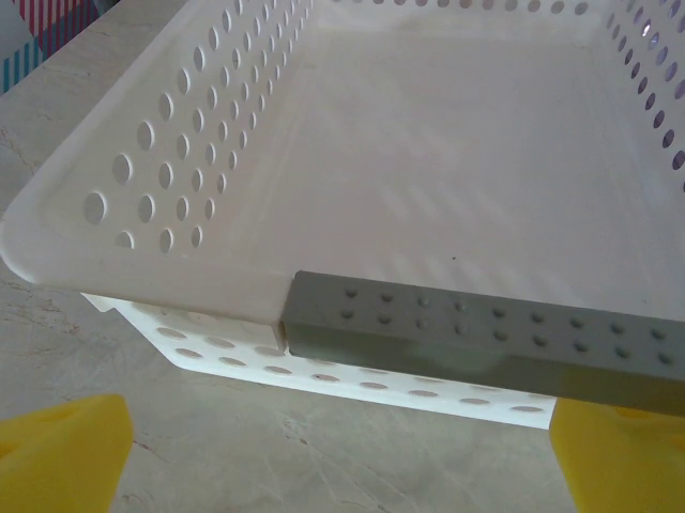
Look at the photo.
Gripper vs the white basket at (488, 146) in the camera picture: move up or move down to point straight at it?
up
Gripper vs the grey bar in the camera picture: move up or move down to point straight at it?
up
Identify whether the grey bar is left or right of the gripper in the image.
right
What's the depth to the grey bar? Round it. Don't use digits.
seven centimetres
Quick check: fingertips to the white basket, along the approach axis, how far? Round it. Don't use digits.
sixteen centimetres
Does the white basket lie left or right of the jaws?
right
